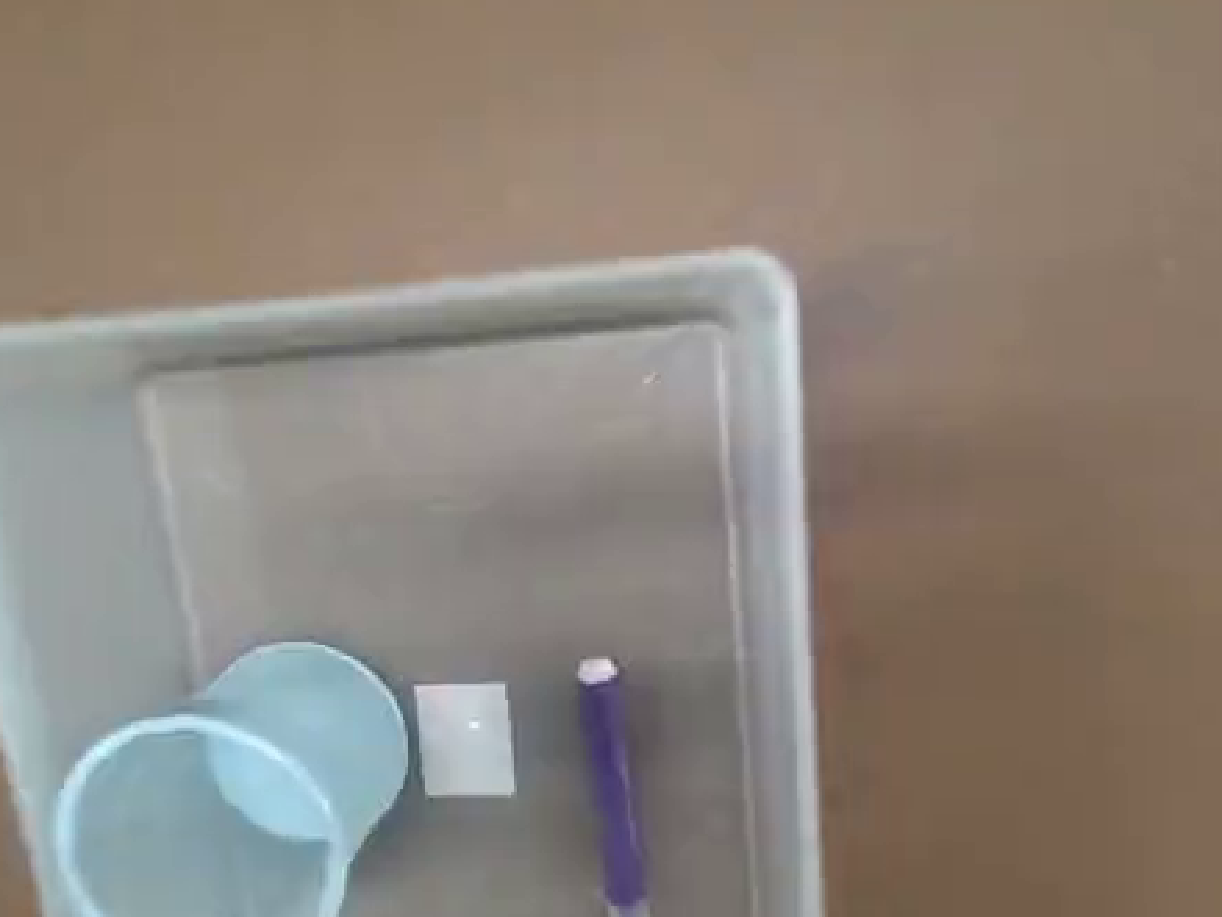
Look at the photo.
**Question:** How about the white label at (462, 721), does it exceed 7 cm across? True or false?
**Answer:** false

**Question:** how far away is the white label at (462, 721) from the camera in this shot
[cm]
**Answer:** 41.6 cm

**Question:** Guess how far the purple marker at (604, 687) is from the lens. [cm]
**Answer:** 40.5 cm

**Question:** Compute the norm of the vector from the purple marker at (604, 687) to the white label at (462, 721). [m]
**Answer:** 0.058 m

